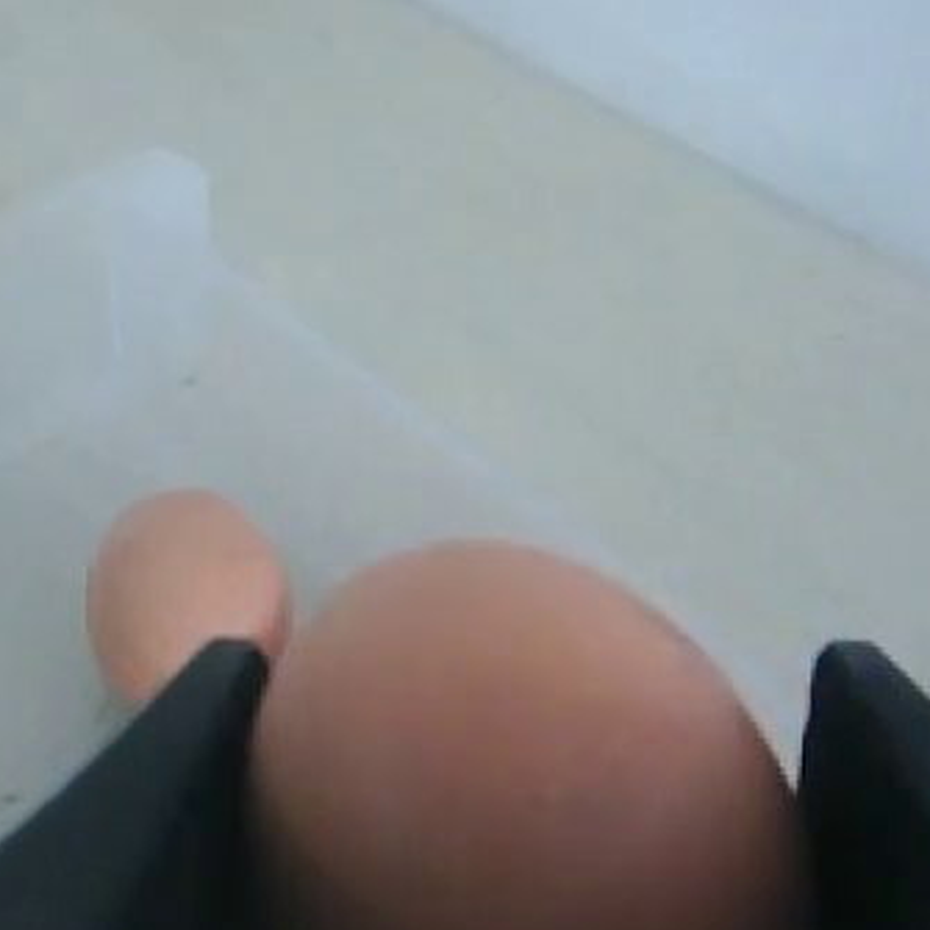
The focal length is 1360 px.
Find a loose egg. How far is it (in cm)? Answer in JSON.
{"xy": [181, 589], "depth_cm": 29.4}
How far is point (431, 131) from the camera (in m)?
0.512
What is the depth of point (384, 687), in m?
0.095
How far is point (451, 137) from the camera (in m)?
0.511
